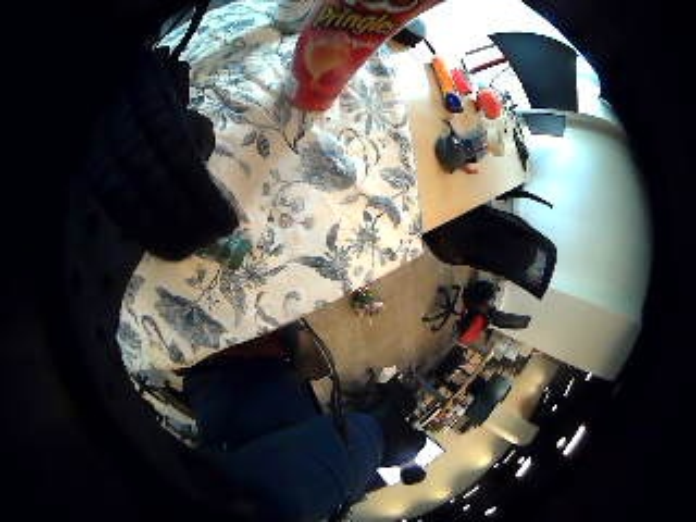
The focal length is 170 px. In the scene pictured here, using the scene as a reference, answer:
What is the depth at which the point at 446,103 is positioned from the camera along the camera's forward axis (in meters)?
0.298
